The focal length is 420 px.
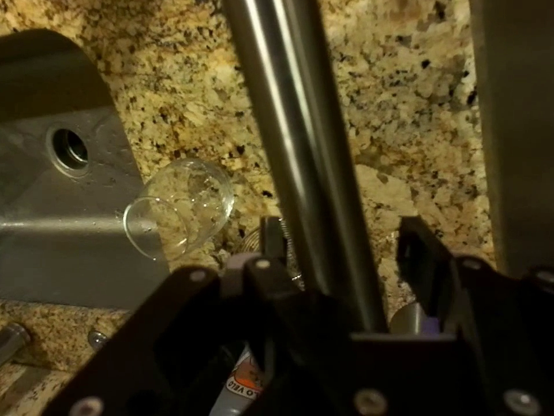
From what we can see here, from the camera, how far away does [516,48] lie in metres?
0.322

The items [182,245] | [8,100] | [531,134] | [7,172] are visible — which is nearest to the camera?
[531,134]

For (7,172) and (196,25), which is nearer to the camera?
(196,25)

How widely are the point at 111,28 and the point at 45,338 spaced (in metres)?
0.565

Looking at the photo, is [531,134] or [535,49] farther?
[531,134]

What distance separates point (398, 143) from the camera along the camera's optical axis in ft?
1.263

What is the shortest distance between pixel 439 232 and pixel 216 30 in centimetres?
28.4

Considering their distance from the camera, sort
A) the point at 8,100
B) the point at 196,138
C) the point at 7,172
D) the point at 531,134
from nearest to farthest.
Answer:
the point at 531,134 < the point at 196,138 < the point at 8,100 < the point at 7,172

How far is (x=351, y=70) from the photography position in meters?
0.370

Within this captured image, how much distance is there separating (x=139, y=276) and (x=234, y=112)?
16.24 inches

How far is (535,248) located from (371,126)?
0.595 ft

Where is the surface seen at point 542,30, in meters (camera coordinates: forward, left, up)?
(0.312, -0.192, 0.128)

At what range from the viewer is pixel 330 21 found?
1.177ft

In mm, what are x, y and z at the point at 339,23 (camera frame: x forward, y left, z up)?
(357, -52, 155)

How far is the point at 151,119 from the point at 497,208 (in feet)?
1.166

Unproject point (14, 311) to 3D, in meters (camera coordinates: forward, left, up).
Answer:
(0.727, 0.457, -0.180)

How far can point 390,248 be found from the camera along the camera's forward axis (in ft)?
1.421

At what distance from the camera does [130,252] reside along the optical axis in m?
0.808

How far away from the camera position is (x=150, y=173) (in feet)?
1.624

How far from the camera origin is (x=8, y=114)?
2.875 feet

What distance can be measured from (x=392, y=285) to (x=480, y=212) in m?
0.119

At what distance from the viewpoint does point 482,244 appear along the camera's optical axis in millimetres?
400

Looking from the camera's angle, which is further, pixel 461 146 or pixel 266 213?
pixel 266 213
